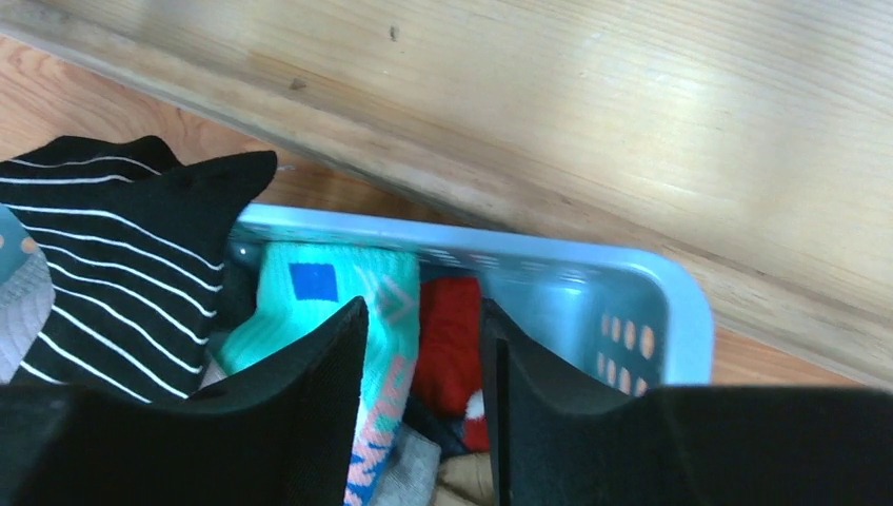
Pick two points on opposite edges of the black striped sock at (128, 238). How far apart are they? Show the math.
Physical span ~ 9.1 cm
Opposite edges: (110, 386), (141, 138)
Apparent span = sqrt((141 - 110)**2 + (386 - 138)**2) = 250 px
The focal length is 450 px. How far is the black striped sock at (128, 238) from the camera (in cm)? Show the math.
Depth = focal length * physical span / apparent span = 450 * 9.1 / 250 = 16.4 cm
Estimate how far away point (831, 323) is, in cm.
13.1
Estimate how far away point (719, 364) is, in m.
0.18
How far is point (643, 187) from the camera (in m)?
0.19
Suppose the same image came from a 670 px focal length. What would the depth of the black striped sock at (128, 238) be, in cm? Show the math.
Depth = focal length * physical span / apparent span = 670 * 9.1 / 250 = 24.4 cm
